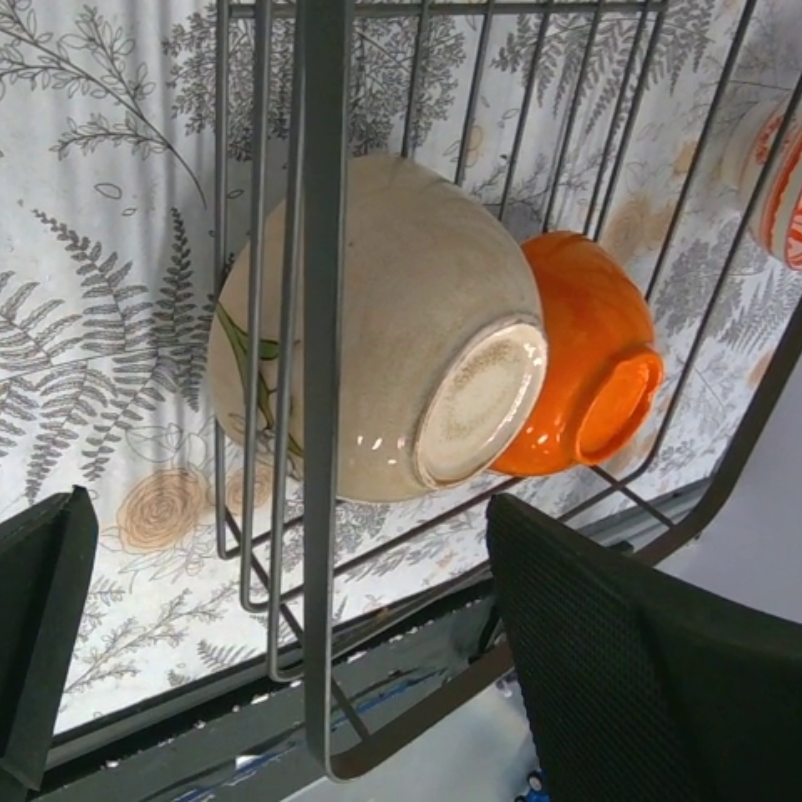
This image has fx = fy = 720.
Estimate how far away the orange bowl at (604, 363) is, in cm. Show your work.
Actual size ~ 9.1 cm
Edges: (571, 465), (601, 249)
Size in pixels = sqrt((601 - 571)**2 + (465 - 249)**2) = 218 px
Depth = focal length * actual size / size in pixels = 720 * 9.1 / 218 = 30.1 cm
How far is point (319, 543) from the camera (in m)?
0.17
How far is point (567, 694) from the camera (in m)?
0.10
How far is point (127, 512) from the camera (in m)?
0.28
